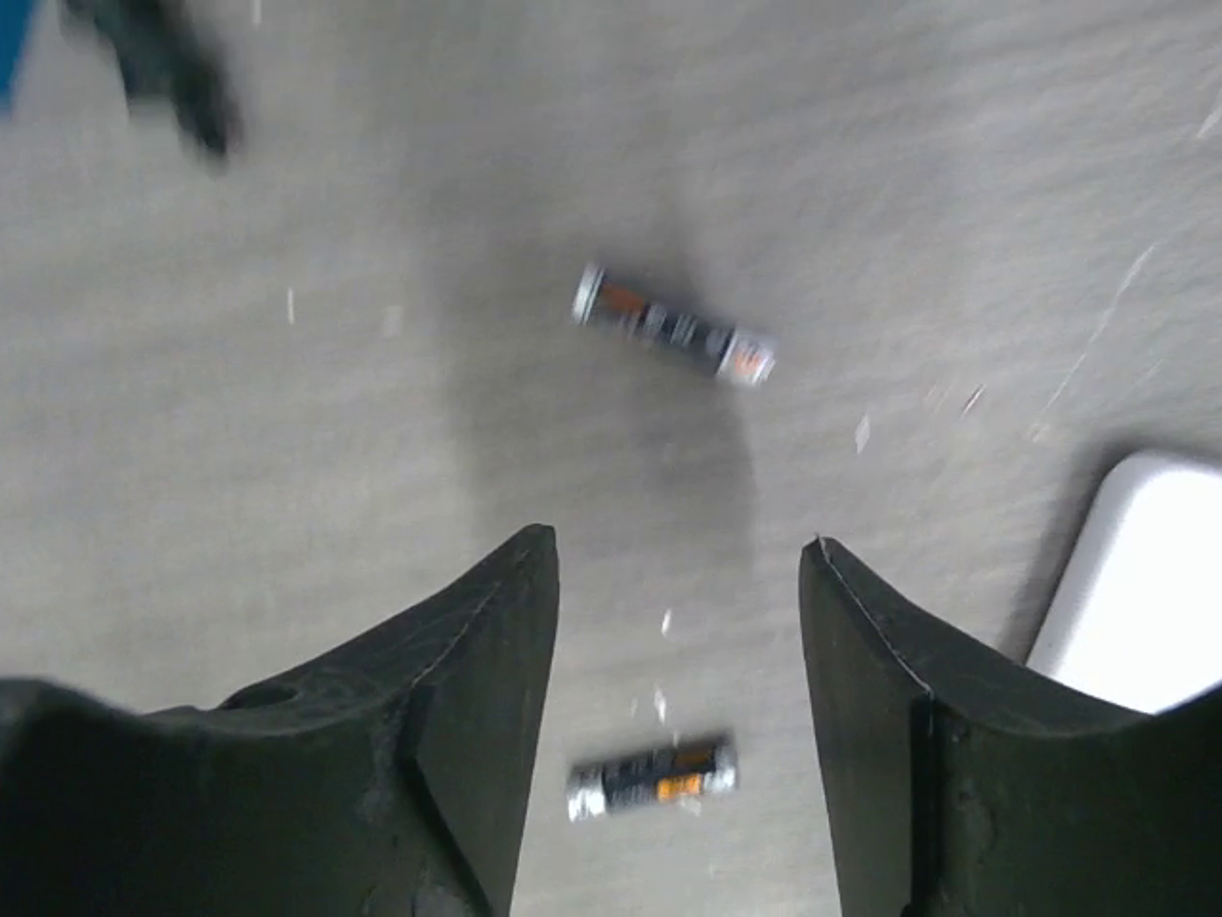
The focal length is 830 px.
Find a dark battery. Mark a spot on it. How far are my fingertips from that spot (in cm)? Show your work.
Where the fingertips would meet: at (677, 555), depth ≈ 14.9 cm
Dark battery: at (732, 352), depth ≈ 17.5 cm
Forward = object depth − fingertip depth = 17.5 − 14.9 = 2.6 cm
Right of the fingertips ≈ 1.1 cm
Down from the fingertips ≈ -4.0 cm
Straight-line distance = √(forward² + right² + down²) = √(2.6² + 1.1² + (-4.0)²) = 4.9 cm
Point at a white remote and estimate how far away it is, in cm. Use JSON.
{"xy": [1215, 554], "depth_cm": 17.0}
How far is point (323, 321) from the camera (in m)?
0.173
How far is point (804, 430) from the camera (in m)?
0.181
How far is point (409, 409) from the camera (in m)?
0.179
